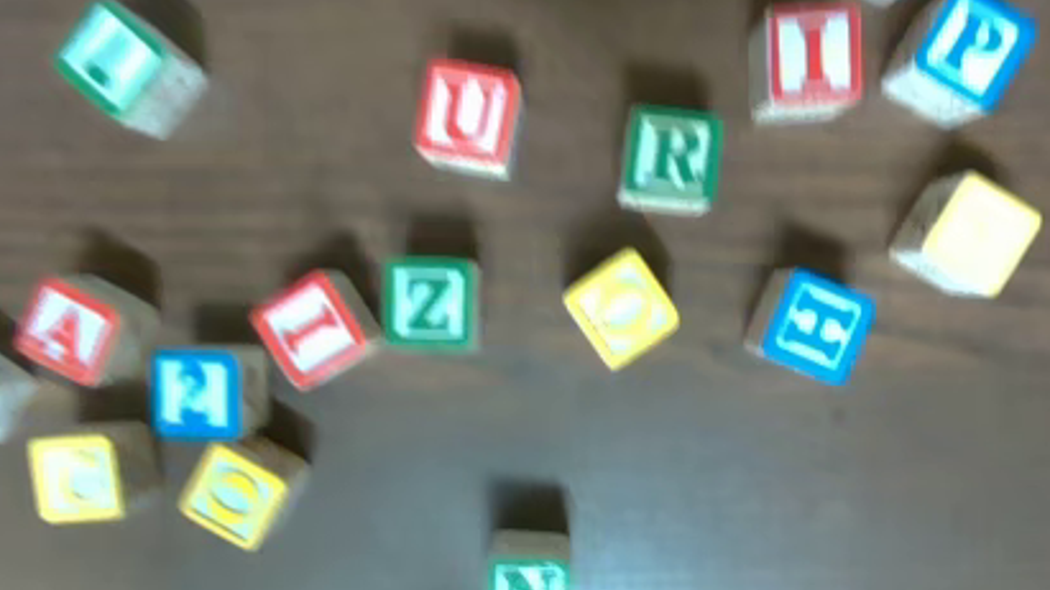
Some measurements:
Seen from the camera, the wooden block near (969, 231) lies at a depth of 27.3 cm.
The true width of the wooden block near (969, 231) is 3.9 cm.
